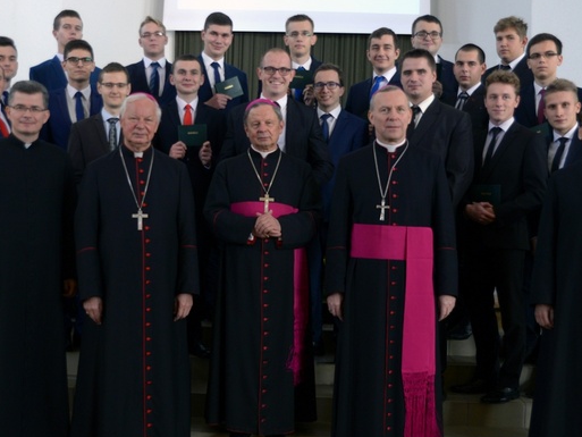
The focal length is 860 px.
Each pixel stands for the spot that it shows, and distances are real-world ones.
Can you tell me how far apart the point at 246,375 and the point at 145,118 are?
1330 millimetres

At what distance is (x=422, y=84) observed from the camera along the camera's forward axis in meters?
4.60

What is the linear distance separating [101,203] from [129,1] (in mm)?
6274

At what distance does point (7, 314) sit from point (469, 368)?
8.53 ft

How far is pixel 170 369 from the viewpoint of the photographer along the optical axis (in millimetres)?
4030

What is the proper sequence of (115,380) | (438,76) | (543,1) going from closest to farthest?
(115,380) < (438,76) < (543,1)

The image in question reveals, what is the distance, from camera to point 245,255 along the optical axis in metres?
4.25

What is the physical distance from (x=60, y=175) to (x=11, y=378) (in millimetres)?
981

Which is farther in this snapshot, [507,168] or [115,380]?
[507,168]

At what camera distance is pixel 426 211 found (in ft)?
13.4

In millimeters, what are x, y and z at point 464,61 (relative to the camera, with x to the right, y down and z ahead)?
(1094, -986, 5503)

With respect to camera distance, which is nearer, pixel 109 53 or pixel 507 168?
pixel 507 168

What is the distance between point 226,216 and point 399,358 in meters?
1.07

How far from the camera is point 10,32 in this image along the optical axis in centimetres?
950

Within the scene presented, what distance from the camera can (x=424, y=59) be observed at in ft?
15.0

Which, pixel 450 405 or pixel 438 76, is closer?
pixel 450 405

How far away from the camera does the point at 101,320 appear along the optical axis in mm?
3993

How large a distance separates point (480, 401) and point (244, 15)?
637cm

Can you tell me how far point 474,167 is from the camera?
4.84 m

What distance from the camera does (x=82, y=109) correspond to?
5139 mm

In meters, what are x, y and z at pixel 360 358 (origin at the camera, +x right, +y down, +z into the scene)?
(0.32, 0.65, 4.04)

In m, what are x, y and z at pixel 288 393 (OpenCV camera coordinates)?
(-0.01, 0.86, 4.23)

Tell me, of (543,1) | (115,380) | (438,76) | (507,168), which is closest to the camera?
(115,380)
